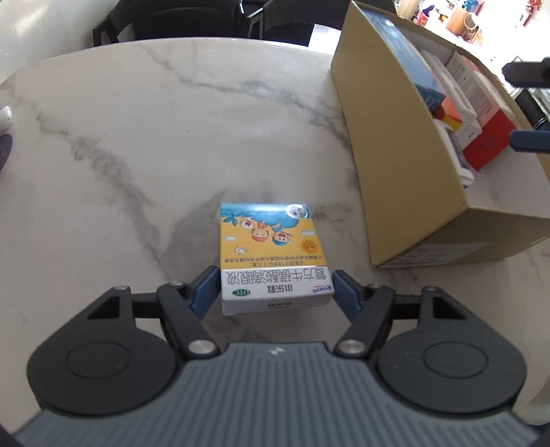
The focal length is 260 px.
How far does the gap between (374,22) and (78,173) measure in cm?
35.1

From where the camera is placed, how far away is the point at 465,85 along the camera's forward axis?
0.257m

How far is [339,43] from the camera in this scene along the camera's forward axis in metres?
0.280

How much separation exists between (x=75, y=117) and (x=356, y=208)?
0.339m

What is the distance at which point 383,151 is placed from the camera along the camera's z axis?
18.9 cm

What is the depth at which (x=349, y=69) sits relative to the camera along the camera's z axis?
0.255m

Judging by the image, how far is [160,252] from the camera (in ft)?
0.602

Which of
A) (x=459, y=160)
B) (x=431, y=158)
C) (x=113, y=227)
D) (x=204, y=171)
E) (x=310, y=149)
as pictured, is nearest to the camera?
(x=431, y=158)

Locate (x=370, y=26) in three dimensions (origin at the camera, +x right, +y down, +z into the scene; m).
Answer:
(0.092, -0.183, 0.190)

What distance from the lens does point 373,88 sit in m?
0.200

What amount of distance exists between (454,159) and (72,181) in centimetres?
33.6

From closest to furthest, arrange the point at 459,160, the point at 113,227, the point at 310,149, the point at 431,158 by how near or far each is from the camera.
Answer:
the point at 431,158, the point at 459,160, the point at 113,227, the point at 310,149

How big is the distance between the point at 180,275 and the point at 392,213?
0.540ft

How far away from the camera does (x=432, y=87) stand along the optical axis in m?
0.163

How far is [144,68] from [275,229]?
0.963ft

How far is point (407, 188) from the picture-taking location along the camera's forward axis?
15.5 cm

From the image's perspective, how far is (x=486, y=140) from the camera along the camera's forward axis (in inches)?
9.63

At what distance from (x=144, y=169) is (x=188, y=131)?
0.059 meters

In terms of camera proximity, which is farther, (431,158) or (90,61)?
(90,61)

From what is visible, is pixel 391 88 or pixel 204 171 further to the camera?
pixel 204 171

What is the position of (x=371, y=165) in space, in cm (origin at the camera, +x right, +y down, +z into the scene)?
(8.3, -4.2, 21.3)

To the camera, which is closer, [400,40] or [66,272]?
[66,272]

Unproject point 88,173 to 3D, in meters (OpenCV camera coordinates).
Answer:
(-0.184, -0.039, 0.199)
